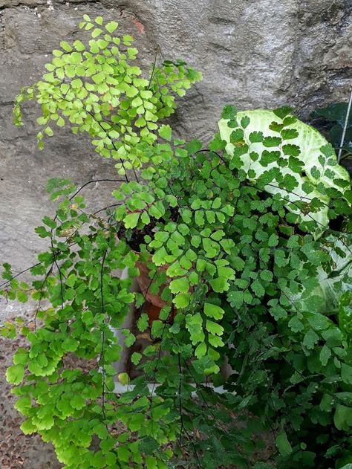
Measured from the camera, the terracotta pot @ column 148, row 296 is 84.2 centimetres away.
